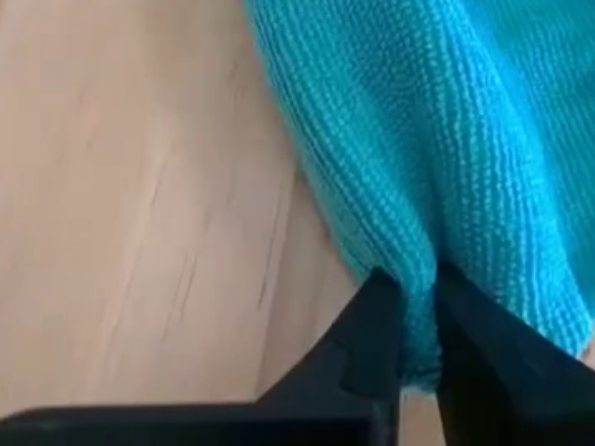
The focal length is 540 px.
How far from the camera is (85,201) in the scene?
126 millimetres

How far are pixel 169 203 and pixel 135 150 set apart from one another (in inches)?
0.64

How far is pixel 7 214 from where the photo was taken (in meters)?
0.127

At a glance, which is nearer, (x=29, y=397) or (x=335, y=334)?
(x=335, y=334)

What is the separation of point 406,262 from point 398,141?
0.026 m

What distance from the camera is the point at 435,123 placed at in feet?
0.345

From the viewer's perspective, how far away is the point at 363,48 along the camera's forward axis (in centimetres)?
11.5

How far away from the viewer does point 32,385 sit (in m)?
0.116

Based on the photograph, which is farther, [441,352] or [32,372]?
[32,372]

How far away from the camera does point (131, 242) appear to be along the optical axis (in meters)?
0.123

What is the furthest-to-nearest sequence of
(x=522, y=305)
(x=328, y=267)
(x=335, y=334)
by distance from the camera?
(x=328, y=267)
(x=522, y=305)
(x=335, y=334)

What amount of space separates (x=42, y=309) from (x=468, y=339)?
9.0 cm

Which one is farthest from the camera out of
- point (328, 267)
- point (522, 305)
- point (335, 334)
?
point (328, 267)

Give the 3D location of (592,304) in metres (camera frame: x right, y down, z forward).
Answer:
(0.061, 0.017, 0.106)

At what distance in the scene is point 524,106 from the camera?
119mm

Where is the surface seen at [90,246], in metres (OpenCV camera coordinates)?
(-0.044, 0.005, 0.123)

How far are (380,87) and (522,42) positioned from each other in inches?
1.68

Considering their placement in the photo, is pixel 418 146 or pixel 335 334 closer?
pixel 335 334

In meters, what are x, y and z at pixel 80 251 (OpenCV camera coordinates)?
(-0.046, 0.006, 0.122)

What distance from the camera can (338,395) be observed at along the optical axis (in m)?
0.060

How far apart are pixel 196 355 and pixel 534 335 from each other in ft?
0.228

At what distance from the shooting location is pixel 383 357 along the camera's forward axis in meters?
0.069
